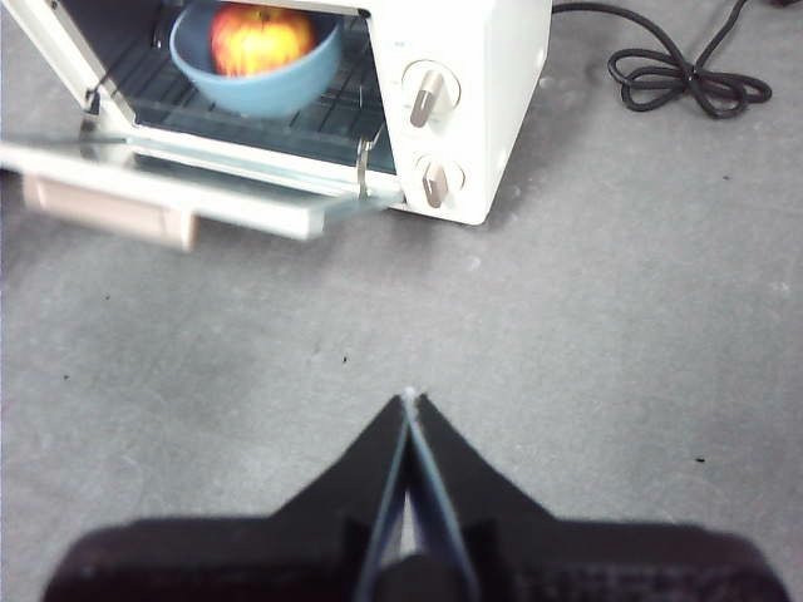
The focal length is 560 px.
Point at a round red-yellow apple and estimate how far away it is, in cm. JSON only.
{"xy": [260, 35], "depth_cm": 38.2}
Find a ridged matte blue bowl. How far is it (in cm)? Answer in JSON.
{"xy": [257, 82], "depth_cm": 37.4}
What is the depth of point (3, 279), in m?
0.496
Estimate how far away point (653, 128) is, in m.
0.509
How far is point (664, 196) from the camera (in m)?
0.469
